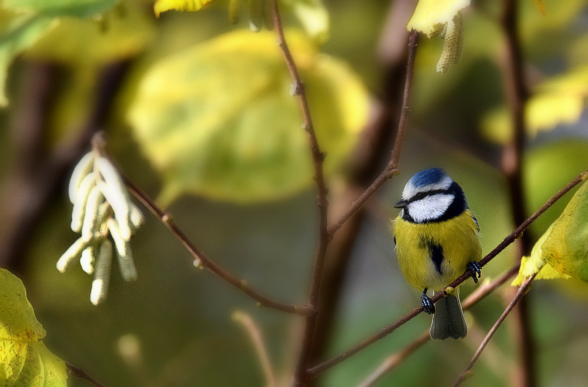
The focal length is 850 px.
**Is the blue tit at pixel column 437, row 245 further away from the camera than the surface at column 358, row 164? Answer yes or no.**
No.

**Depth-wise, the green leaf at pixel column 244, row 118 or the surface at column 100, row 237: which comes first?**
The surface at column 100, row 237.

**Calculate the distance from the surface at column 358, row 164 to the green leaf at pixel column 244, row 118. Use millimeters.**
119 mm.

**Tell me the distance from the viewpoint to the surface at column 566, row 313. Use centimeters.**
76.0 cm.

